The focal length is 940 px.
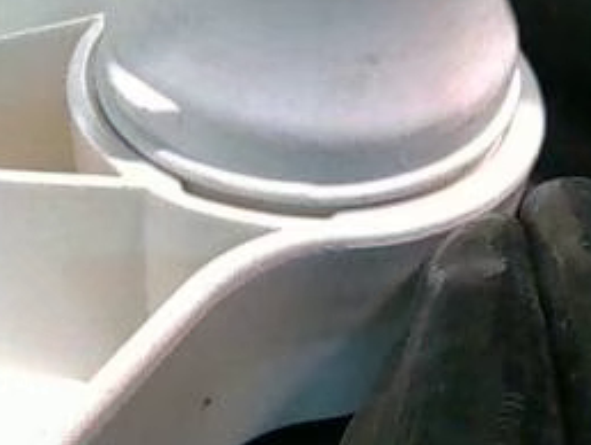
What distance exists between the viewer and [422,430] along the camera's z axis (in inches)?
2.49

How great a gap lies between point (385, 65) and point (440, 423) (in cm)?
3.5

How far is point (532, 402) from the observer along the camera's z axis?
6.4cm

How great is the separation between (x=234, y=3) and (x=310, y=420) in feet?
0.155

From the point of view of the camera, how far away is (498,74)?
0.092 m

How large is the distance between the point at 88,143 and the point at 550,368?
0.184 ft

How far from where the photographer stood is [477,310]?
0.071 meters

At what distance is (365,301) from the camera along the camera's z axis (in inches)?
3.64

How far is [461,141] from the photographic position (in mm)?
92

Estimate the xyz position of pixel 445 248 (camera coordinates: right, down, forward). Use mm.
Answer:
(13, 2, 82)

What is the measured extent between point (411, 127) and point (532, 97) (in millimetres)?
19

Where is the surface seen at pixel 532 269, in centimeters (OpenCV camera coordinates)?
(2.0, 0.4, 7.8)

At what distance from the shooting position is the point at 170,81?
91 mm

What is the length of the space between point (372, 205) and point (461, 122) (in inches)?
0.49

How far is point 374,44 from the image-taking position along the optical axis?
8.3 centimetres

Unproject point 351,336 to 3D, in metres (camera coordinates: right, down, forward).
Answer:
(0.006, 0.011, 0.096)

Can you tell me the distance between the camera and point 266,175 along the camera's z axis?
0.088 meters
